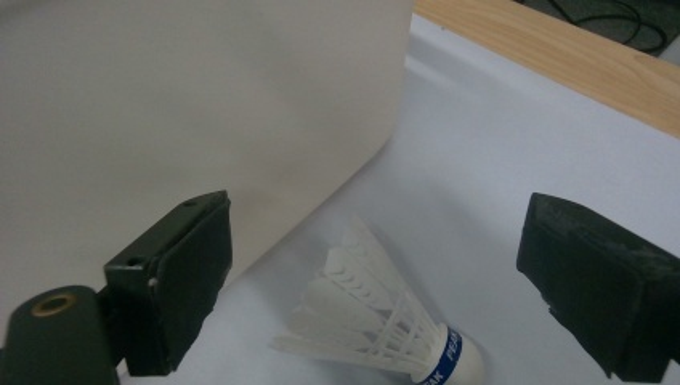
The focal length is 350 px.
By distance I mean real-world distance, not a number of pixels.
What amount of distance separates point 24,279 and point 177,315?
3.9cm

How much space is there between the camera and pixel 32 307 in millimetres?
59

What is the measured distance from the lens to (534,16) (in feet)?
0.99

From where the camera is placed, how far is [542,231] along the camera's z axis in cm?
8.2

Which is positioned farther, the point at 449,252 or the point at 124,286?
the point at 449,252

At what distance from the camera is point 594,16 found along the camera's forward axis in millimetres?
1243

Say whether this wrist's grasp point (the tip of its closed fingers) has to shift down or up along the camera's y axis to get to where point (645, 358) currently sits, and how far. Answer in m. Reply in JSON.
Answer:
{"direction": "down", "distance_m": 0.023}

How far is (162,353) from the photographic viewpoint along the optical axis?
0.212ft

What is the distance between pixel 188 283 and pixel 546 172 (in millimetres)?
198

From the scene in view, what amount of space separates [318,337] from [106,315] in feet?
0.36

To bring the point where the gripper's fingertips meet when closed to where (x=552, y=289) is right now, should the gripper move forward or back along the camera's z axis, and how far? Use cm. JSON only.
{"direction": "back", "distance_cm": 3.4}

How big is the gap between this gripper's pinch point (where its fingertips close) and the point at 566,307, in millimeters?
58

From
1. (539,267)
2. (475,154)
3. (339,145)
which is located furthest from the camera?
(475,154)

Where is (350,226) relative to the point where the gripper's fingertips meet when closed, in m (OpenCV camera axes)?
(-0.003, 0.012, 0.075)

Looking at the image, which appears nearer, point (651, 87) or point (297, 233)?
point (297, 233)

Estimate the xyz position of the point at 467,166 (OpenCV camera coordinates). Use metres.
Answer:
(0.075, -0.015, 0.204)

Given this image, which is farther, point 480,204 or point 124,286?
point 480,204

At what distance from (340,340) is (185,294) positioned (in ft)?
0.33

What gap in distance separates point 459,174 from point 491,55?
110 millimetres

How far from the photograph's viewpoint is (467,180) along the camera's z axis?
0.20 meters

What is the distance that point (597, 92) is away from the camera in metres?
0.25

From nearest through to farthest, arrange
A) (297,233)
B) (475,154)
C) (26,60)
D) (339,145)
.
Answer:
1. (26,60)
2. (339,145)
3. (297,233)
4. (475,154)

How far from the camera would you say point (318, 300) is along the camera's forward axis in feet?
0.55

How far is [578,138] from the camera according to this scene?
0.21 m

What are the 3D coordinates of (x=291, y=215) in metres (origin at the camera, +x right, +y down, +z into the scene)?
(-0.024, 0.012, 0.171)

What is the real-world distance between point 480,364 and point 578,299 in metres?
0.09

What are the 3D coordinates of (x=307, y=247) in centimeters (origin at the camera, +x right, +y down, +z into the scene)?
(-1.7, 2.9, 18.3)
